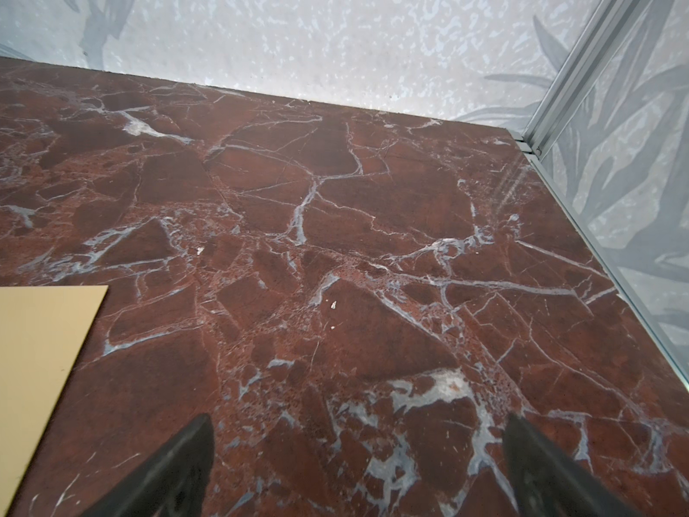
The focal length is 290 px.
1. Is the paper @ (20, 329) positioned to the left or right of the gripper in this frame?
left
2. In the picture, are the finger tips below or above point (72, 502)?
above
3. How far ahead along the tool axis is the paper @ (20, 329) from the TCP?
approx. 6.2 centimetres
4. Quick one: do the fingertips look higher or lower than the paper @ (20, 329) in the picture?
lower
